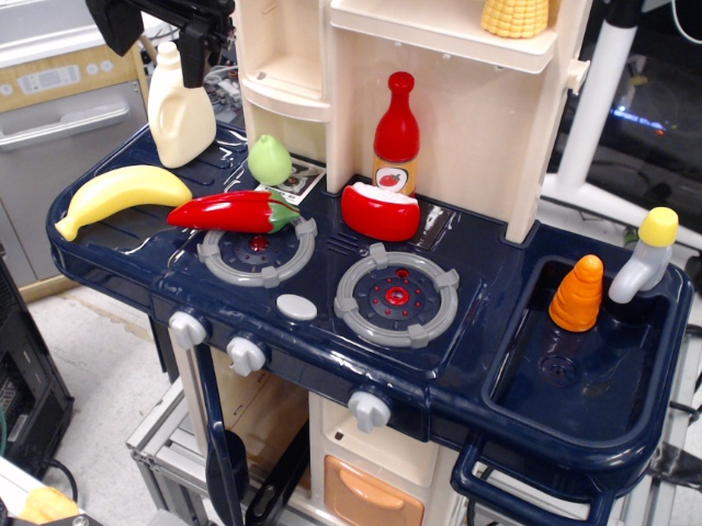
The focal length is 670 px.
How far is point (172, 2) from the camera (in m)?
0.370
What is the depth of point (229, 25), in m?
0.367
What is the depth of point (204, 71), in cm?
40.5
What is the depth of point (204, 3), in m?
0.348
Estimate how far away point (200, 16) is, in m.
0.358
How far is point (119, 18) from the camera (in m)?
0.394
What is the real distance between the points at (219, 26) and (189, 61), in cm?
3.1
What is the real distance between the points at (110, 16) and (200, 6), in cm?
7.3
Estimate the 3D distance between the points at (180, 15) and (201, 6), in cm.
2.4
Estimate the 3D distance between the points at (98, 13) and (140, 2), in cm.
3.0
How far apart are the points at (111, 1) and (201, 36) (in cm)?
6.5
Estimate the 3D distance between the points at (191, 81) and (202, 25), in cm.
4.4
